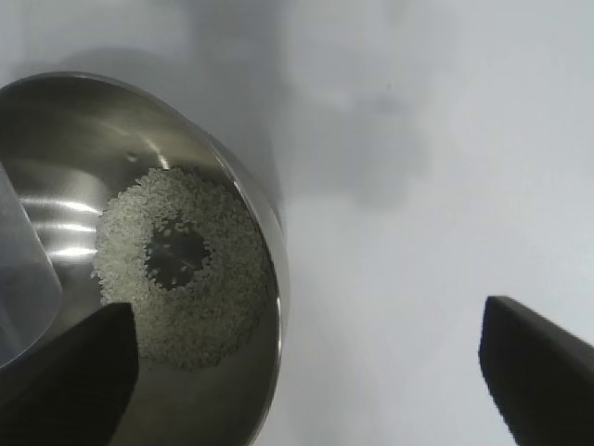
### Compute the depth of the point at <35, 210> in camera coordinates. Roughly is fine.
about 27 cm

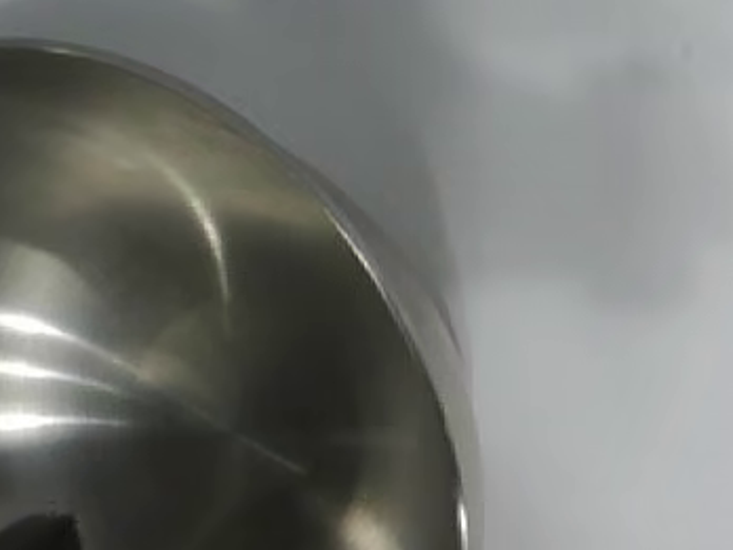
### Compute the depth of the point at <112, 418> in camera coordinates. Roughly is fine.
about 32 cm

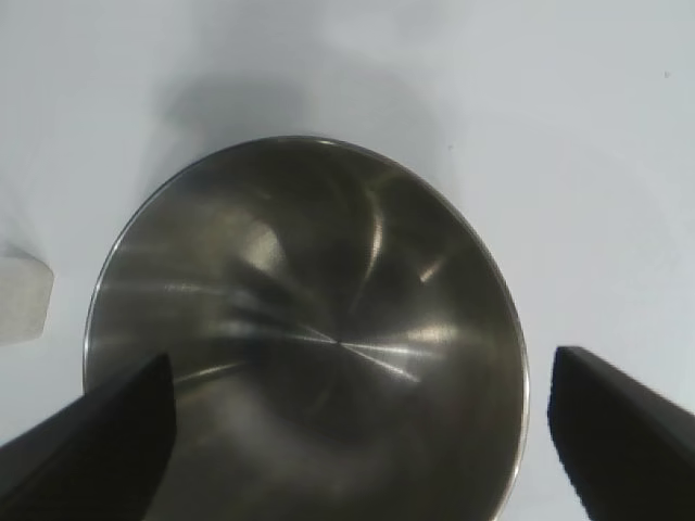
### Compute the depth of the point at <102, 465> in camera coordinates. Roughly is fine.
about 9 cm

